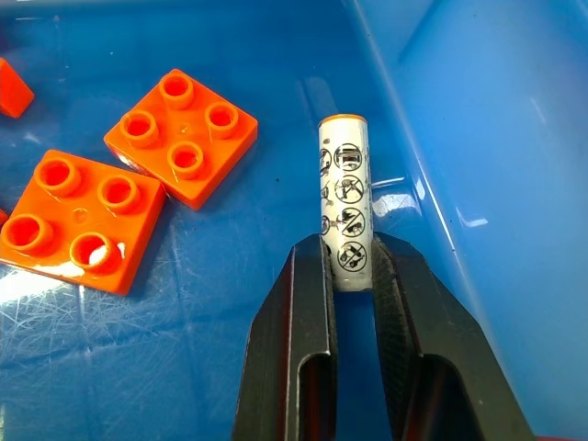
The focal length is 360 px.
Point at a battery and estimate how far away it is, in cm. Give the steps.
Location: (345, 183)
Edges: (343, 114), (349, 291)
Size in pixels = sqrt((349 - 343)**2 + (291 - 114)**2) = 177 px
Real size ~ 5.0 cm
Depth = focal length * real size / size in pixels = 360 * 5.0 / 177 = 10.2 cm
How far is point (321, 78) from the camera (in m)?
0.130
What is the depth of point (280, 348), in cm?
6.2
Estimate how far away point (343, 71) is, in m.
0.132
